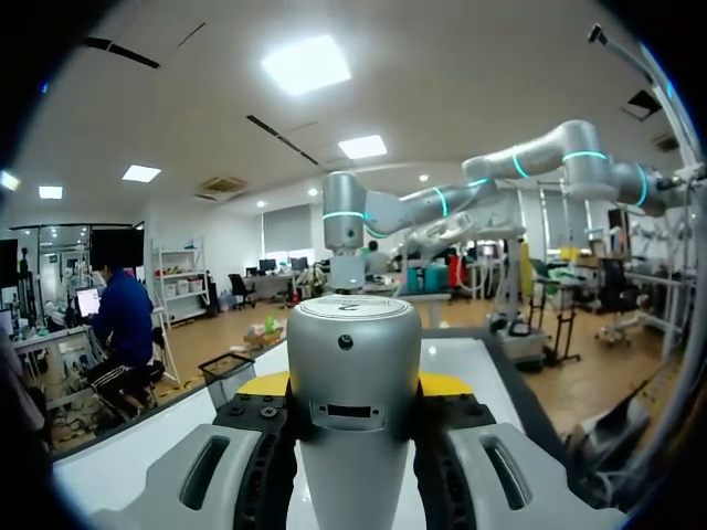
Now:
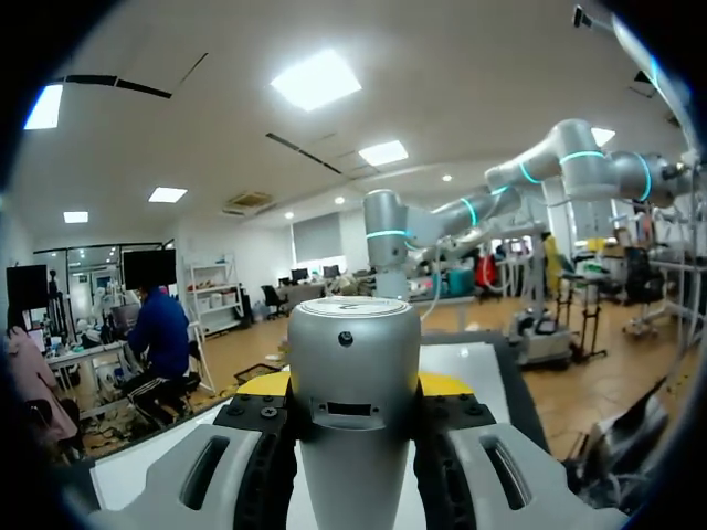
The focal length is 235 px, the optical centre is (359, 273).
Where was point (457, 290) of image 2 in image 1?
[433, 287]
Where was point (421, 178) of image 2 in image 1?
[396, 175]
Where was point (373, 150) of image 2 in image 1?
[352, 143]
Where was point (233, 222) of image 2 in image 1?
[204, 207]
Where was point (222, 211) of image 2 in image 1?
[194, 195]
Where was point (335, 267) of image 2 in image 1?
[303, 259]
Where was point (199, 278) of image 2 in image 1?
[167, 263]
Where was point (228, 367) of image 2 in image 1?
[192, 356]
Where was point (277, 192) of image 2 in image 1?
[251, 179]
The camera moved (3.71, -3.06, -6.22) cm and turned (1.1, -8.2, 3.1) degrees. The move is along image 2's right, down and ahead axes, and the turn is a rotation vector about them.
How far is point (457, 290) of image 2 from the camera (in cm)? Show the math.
Match in image 1: (433, 287)
Lens distortion: too large to triangulate
Depth ≈ 154.1 cm
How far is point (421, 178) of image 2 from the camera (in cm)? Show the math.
Match in image 1: (396, 175)
Lens distortion: too large to triangulate
Depth ≈ 413.7 cm
